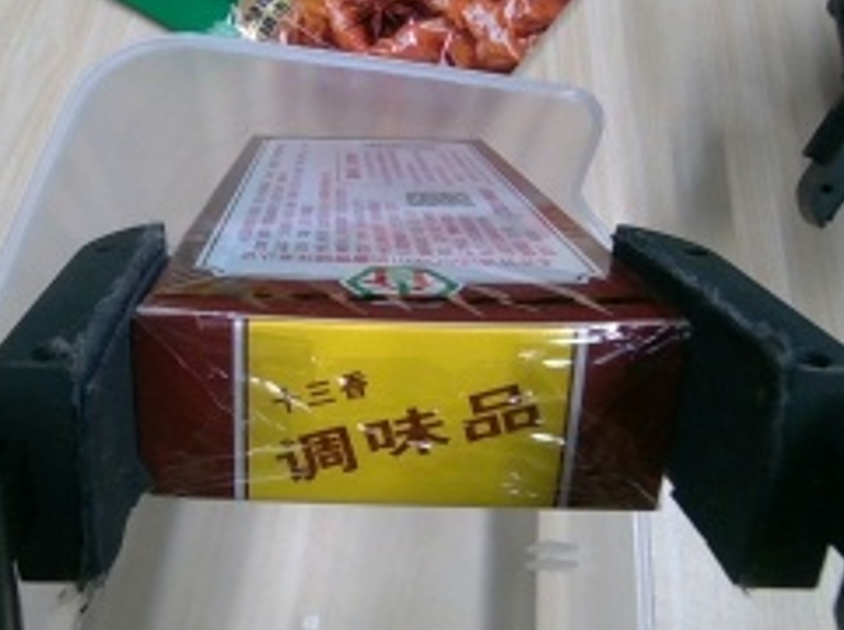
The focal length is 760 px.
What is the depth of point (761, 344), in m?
0.071
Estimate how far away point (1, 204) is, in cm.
26.4
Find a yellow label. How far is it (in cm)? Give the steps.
Position in the image: (400, 414)
Opposite edges: (242, 408), (567, 417)
Span in pixels = sqrt((567 - 242)^2 + (417 - 408)^2) = 325 px
Physical span: about 3.4 cm
Distance = focal length * physical span / span in pixels = 760 * 3.4 / 325 = 8.0 cm
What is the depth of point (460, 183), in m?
0.156
